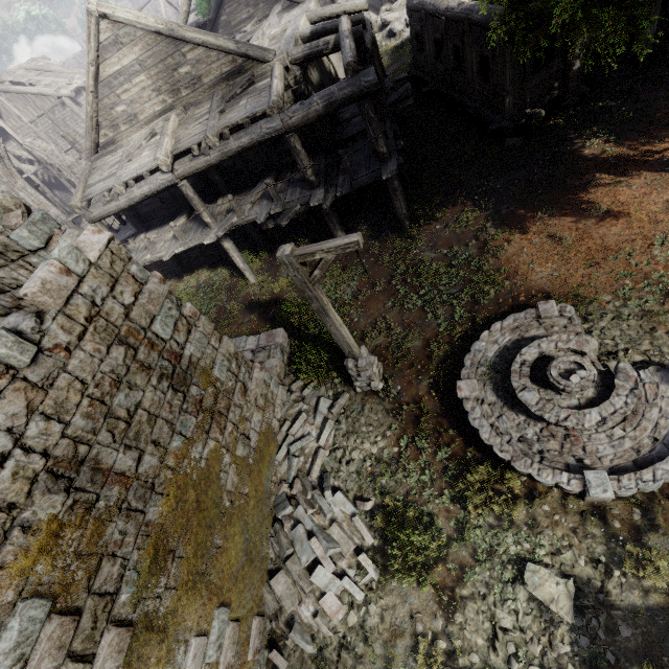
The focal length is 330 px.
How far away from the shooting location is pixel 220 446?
22.6 ft

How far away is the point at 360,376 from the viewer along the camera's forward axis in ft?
28.7

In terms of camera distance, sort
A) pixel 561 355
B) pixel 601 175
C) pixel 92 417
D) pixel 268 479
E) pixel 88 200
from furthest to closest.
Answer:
pixel 88 200
pixel 601 175
pixel 268 479
pixel 561 355
pixel 92 417

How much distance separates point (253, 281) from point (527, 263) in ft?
33.6

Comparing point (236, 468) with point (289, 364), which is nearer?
point (236, 468)

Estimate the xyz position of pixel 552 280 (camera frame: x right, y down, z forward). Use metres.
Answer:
(5.59, -1.38, 8.59)

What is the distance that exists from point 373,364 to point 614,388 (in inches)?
195

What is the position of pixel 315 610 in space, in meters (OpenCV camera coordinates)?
(-0.40, 5.68, 6.87)

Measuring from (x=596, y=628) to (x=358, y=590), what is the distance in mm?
3974

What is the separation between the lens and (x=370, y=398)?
9062 millimetres

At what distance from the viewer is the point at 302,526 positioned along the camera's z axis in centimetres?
757

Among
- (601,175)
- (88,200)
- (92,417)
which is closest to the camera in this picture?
(92,417)

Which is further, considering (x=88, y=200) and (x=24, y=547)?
(x=88, y=200)

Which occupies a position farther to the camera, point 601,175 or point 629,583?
point 601,175

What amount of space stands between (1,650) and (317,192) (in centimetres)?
1140

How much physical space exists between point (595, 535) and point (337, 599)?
16.3ft

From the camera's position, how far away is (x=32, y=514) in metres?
3.91

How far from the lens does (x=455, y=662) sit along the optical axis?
18.7 feet

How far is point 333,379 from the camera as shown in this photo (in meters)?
9.94

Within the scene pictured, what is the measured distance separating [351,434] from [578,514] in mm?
4832

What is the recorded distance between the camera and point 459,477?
7.15 meters

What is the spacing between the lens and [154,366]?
5824 millimetres

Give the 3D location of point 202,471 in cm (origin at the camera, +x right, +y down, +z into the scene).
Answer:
(-251, 261, 635)
